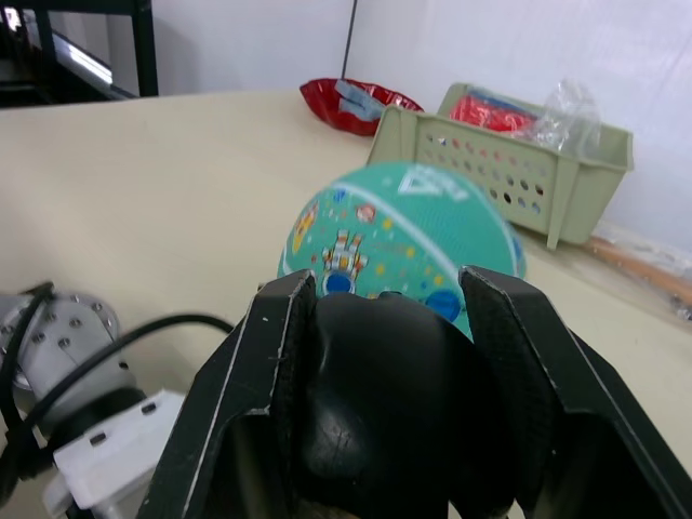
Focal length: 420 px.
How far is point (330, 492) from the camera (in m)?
0.06
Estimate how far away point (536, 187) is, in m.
0.49
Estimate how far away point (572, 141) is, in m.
0.51
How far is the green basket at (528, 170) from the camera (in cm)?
50.0
